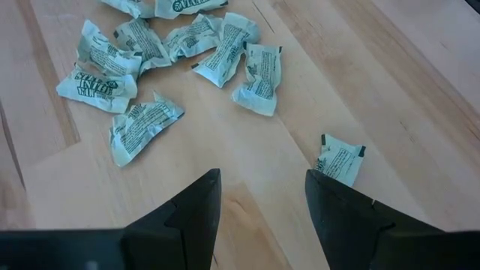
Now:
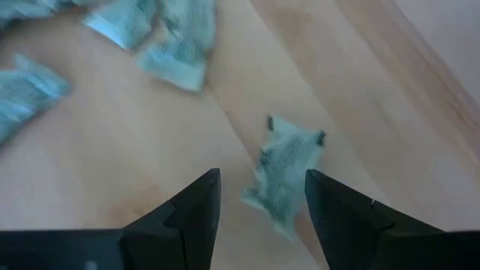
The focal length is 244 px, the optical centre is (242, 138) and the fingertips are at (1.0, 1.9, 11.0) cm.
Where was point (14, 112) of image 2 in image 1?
[152, 129]
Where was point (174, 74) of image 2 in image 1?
[255, 105]
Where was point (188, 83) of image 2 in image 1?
[265, 111]
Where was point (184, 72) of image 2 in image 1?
[262, 103]
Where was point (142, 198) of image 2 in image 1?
[236, 191]
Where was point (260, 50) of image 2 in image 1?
[314, 87]
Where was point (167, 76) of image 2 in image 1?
[250, 107]
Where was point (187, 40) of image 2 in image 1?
[264, 80]
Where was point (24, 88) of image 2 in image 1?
[158, 114]
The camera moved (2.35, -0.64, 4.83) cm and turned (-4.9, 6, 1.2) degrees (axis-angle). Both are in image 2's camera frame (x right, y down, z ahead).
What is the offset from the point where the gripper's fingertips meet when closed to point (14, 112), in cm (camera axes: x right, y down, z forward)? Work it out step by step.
Same point in image 1: (152, 129)
Lens distortion: small
With the camera's turn undone = (152, 129) rotated by (4.9, -6, -1.2) degrees = (121, 109)
Parallax in x = 121 - 14 = 107 px
Pixels from centre = 121 - 242 = -121 px
Depth = (focal length × move right - pixels from centre × move ahead) / parallax = (244 × 2.35 - (-121) × 4.83) / 107 = (573.4 - (-584.43)) / 107 = 1157.83 / 107 = 10.8 cm
Right of the camera = (x - centre x) × depth / focal length = (14 - 242) × 10.8 / 244 = -10.1 cm
Down from the camera = (y - centre y) × depth / focal length = (112 - 138) × 10.8 / 244 = -1.2 cm
Offset = (right, down, depth) - fingertips = (-10.1, -1.2, 10.8) - (1.0, 1.9, 11.0) = (-11.1, -3.1, -0.2) cm
Is that point where the fingertips would close? no
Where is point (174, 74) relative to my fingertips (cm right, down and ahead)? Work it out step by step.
Same point in image 1: (255, 105)
Lens distortion: small
With the camera's turn undone = (255, 105) rotated by (4.9, -6, -1.2) degrees = (228, 83)
Parallax in x = 228 - 174 = 54 px
Pixels from centre = 228 - 242 = -14 px
Depth = (focal length × move right - pixels from centre × move ahead) / parallax = (244 × 2.35 - (-14) × 4.83) / 54 = (573.4 - (-67.62)) / 54 = 641.02 / 54 = 11.9 cm
Right of the camera = (x - centre x) × depth / focal length = (174 - 242) × 11.9 / 244 = -3.3 cm
Down from the camera = (y - centre y) × depth / focal length = (74 - 138) × 11.9 / 244 = -3.1 cm
Offset = (right, down, depth) - fingertips = (-3.3, -3.1, 11.9) - (1.0, 1.9, 11.0) = (-4.3, -5.0, 0.9) cm
Is that point where the fingertips would close? no
